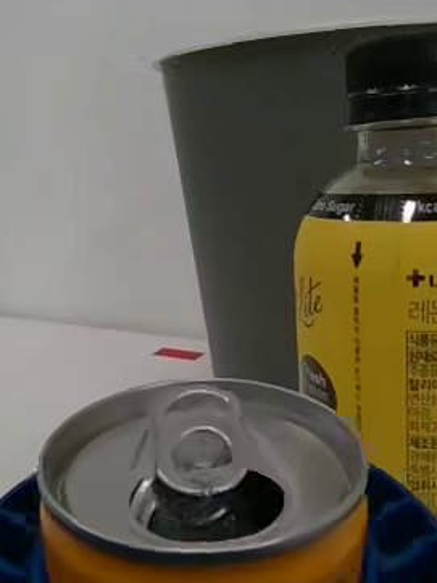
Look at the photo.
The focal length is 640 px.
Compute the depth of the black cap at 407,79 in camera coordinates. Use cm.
15.1 centimeters
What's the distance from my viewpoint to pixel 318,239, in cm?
16.0 centimeters
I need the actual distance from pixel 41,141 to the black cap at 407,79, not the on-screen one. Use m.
0.549 meters
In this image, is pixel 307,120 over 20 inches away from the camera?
nope
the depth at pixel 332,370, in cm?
16.1 centimeters
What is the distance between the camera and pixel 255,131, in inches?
11.7 inches
